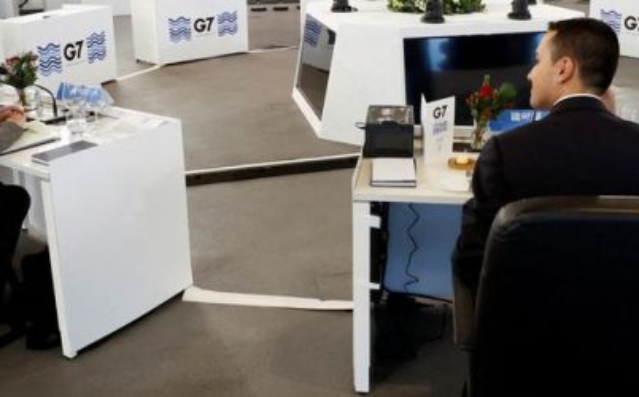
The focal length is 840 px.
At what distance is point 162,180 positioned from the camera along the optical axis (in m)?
3.43

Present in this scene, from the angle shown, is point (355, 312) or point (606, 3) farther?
point (606, 3)

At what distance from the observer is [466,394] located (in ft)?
8.00

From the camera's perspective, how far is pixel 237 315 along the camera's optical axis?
3512mm

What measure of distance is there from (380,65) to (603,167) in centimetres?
374

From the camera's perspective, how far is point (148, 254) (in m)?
3.44

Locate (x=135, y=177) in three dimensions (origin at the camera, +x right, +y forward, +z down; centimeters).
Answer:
(-72, 329, -8)

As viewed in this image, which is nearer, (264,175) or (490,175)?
(490,175)

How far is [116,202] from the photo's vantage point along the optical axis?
3.22 meters

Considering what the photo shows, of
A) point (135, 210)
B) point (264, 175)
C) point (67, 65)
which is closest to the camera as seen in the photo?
point (135, 210)

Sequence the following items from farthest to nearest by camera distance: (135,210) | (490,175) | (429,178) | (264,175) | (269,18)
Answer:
(269,18) > (264,175) > (135,210) > (429,178) > (490,175)

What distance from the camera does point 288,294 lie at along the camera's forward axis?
3.69 metres

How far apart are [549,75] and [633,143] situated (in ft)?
1.10

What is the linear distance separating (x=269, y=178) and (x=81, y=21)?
3347 millimetres

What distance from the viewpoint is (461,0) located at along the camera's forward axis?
19.9 feet

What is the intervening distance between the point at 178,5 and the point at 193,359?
6340mm

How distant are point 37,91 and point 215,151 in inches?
80.7

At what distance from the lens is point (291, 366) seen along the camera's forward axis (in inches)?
123

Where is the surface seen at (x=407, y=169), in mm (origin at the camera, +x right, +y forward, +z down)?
(291, 2790, -98)

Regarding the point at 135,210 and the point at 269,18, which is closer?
the point at 135,210

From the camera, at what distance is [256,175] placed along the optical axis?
5.28 metres

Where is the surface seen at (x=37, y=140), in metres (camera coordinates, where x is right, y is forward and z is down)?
(-1.09, 3.24, -0.22)

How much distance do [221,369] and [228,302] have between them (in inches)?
21.5
